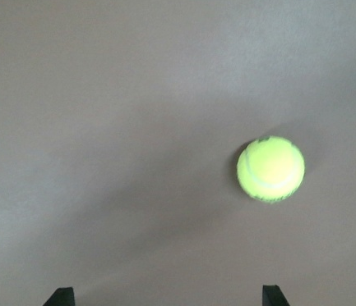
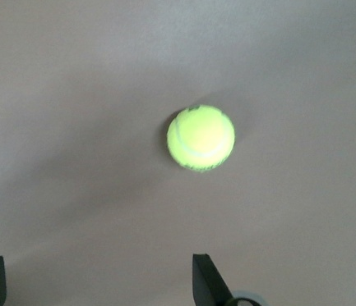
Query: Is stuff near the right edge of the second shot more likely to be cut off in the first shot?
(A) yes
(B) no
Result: (A) yes
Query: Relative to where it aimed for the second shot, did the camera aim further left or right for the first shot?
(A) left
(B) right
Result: (A) left
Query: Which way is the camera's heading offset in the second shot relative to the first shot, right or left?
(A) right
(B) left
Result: (A) right
